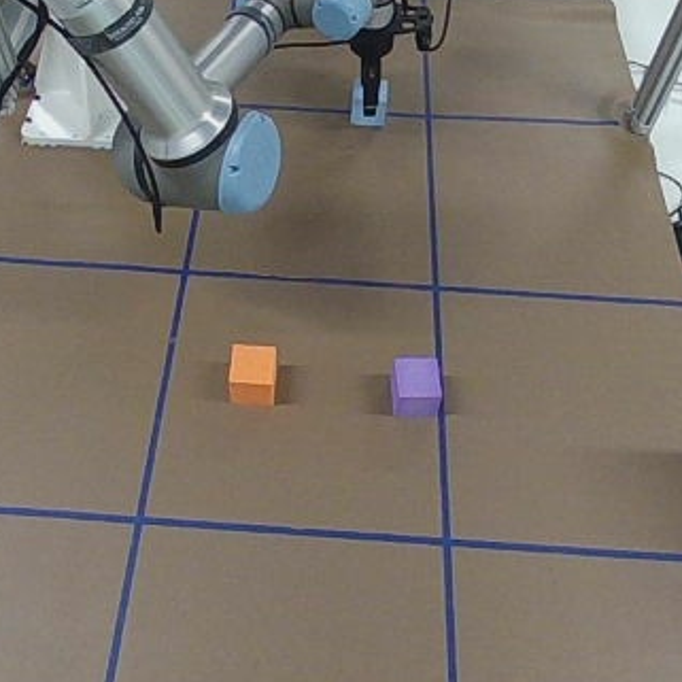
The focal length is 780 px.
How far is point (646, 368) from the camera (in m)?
1.150
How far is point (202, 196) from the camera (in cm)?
89.9
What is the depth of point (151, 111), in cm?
81.4
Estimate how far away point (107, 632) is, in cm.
94.1
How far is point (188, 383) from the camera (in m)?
1.132
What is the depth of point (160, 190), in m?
0.928
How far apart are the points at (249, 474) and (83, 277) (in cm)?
42.5
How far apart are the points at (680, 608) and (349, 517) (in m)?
0.415
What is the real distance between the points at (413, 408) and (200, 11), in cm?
99.1
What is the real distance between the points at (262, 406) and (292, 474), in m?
0.109
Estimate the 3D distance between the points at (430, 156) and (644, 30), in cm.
74.0
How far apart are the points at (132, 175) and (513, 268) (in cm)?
63.8
